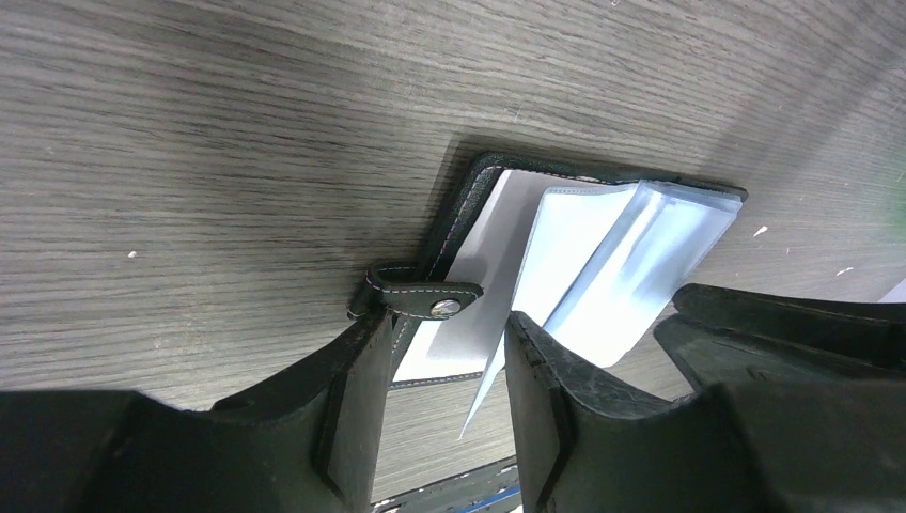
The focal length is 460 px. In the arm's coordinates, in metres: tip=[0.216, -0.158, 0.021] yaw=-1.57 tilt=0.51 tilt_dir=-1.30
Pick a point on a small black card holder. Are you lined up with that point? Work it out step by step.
Small black card holder: pixel (404, 288)
Spot straight below the gripper: (444, 313)
Error right in the picture ≈ -0.012 m
Error up in the picture ≈ 0.014 m
Picture right, in the arm's axes = (cos(yaw), sin(yaw)) = (cos(-1.57), sin(-1.57)) = (0.001, -1.000)
Picture up, in the arm's axes = (-sin(yaw), cos(yaw)) = (1.000, 0.001)
Move = error right · picture right + error up · picture up = -0.012 · (0.001, -1.000) + 0.014 · (1.000, 0.001) = (0.014, 0.012) m
Target = tip + move = (0.216, -0.158) + (0.014, 0.012) = (0.230, -0.146) m
Distance to move = √(0.014² + 0.012²) = 0.018 m
Lined up (within 0.02 m)? 0.018 < 0.02, so yes
